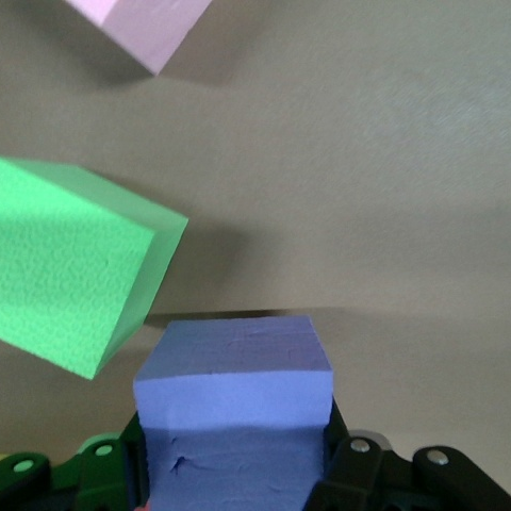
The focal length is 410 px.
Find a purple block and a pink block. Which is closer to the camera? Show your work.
Purple block: pixel (235, 393), depth ≈ 12.4 cm
Pink block: pixel (150, 29), depth ≈ 15.4 cm
Comparison: 12.4 < 15.4
Answer: purple block
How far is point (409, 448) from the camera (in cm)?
21.8
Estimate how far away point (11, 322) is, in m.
0.14
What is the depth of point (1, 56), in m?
0.19
